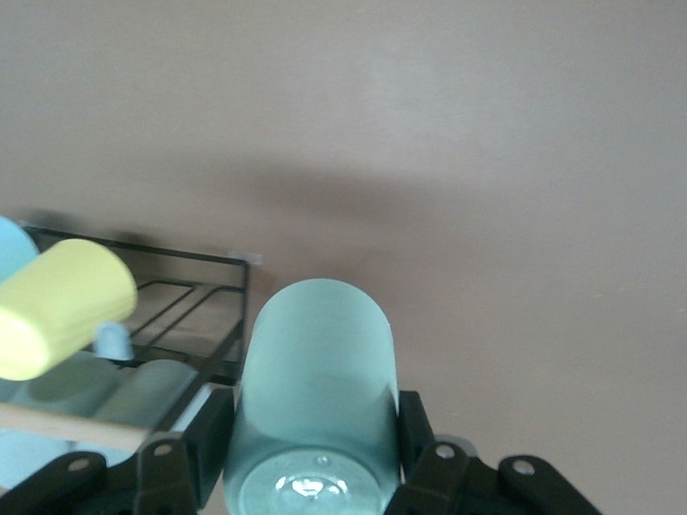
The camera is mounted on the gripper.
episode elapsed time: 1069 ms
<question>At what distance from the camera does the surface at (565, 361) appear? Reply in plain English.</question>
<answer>Close to 40.2 centimeters.</answer>
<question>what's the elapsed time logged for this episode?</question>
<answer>The logged elapsed time is 1069 ms.</answer>
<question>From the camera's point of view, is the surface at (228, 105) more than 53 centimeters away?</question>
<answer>Nope</answer>
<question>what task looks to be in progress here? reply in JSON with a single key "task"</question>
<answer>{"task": "moving a cup to or from a wire rack"}</answer>
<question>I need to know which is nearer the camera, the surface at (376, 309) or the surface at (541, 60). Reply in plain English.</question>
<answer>The surface at (376, 309) is closest.</answer>
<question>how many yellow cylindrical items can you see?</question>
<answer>There is one yellow cylindrical item.</answer>
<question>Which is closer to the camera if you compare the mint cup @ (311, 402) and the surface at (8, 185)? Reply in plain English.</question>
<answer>The mint cup @ (311, 402) is in front.</answer>
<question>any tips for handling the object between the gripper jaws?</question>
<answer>grip gently, keep it steady</answer>
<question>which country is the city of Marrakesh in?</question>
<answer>Morocco</answer>
